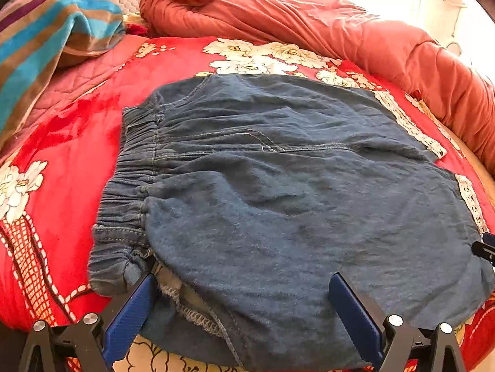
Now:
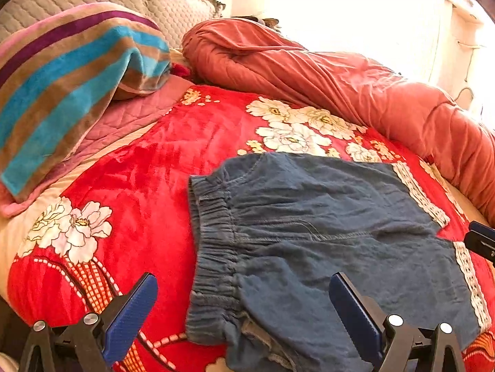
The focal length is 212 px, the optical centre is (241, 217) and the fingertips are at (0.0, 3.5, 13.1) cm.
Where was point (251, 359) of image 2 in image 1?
[160, 319]
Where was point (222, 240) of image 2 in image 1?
[140, 159]
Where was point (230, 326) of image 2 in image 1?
[135, 269]
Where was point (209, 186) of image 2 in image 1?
[139, 113]
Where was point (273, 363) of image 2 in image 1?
[194, 327]
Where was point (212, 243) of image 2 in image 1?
[128, 165]
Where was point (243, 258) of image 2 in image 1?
[163, 178]
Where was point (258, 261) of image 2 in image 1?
[181, 179]
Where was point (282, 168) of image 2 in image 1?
[229, 84]
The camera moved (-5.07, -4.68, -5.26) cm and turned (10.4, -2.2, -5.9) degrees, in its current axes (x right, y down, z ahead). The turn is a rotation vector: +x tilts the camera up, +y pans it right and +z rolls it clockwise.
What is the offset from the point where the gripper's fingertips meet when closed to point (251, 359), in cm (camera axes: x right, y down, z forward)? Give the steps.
Same point in image 1: (160, 319)
Lens distortion: too large to triangulate
Estimated depth ≈ 13.7 cm
Right of the camera ≈ 0.8 cm
Down from the camera ≈ 10.9 cm
From the fingertips = (right, down, depth) - fingertips = (0.8, 10.9, 13.7) - (0.0, 3.5, 13.1) = (0.8, 7.4, 0.6) cm
Is that point where the fingertips would close? no
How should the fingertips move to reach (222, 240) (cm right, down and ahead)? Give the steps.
Same point in image 1: (140, 159)
Lens distortion: too large to triangulate
Estimated depth ≈ 20.9 cm
Right of the camera = (x - centre x) × depth / focal length = (222 - 241) × 20.9 / 212 = -1.9 cm
Down from the camera = (y - centre y) × depth / focal length = (240 - 217) × 20.9 / 212 = 2.3 cm
From the fingertips = (right, down, depth) - fingertips = (-1.9, 2.3, 20.9) - (0.0, 3.5, 13.1) = (-1.9, -1.2, 7.8) cm
Is that point where the fingertips would close? no
